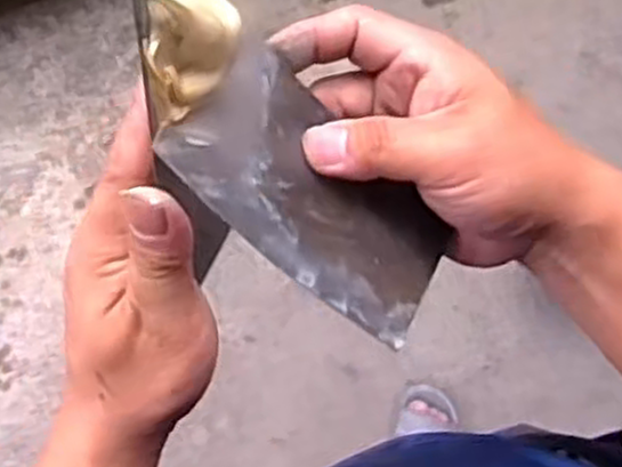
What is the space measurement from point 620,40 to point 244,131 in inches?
55.49

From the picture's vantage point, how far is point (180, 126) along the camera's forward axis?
1.007 feet

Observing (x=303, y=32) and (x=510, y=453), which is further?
(x=510, y=453)

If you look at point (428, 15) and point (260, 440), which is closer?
point (260, 440)

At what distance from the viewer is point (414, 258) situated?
364mm

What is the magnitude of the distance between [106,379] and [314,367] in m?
1.075

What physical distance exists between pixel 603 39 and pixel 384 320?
54.26 inches

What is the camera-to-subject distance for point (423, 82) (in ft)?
1.133

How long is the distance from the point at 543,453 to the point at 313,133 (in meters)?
0.204

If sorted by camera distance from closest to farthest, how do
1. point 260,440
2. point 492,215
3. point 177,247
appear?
point 177,247 → point 492,215 → point 260,440

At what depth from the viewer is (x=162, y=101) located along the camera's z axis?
29.5 cm

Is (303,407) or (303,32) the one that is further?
(303,407)

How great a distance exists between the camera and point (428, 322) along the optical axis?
57.12 inches

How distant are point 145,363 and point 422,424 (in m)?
1.085

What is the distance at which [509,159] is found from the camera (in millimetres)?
336

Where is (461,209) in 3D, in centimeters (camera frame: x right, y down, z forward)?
(5.6, -0.9, 34.1)

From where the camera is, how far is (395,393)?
138.2 centimetres

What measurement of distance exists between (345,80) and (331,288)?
0.282 feet

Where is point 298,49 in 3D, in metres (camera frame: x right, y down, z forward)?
(-0.005, -0.072, 0.350)

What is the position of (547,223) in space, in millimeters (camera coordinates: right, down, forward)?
(91, -4, 354)

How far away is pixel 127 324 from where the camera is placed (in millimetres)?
311

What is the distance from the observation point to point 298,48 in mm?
349

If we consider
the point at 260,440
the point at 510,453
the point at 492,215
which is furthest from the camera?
the point at 260,440
